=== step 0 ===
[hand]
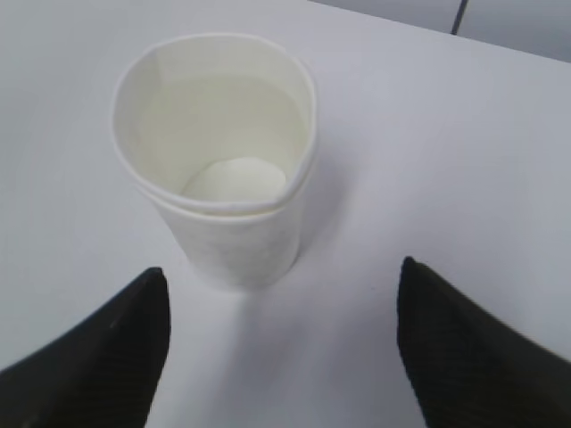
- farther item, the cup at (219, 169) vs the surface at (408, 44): the surface at (408, 44)
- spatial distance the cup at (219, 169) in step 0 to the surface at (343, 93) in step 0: 97 mm
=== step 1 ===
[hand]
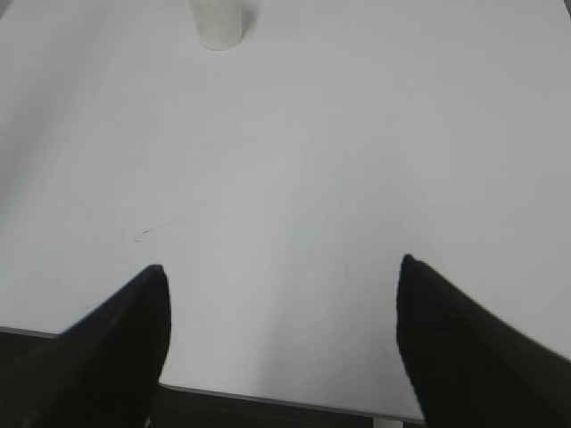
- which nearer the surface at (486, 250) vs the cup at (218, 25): the surface at (486, 250)
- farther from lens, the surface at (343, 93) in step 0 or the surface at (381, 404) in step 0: the surface at (343, 93) in step 0
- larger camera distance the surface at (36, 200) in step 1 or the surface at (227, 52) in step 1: the surface at (227, 52) in step 1
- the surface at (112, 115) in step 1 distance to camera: 462 mm
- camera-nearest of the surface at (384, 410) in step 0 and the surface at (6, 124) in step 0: the surface at (384, 410) in step 0
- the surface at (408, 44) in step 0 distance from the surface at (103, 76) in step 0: 201 mm
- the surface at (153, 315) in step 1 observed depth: 106 mm
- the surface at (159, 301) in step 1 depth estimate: 111 mm
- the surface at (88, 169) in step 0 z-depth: 239 mm
